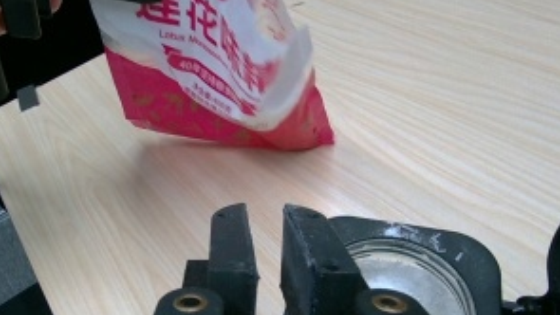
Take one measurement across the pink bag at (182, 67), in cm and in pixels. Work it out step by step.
Real span ≈ 13.7 cm
Edges: (111, 67), (312, 67)
Span in pixels = 312 − 111 = 201 px
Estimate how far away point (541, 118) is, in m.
0.304
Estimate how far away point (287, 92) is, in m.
0.255
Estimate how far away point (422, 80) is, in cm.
35.5
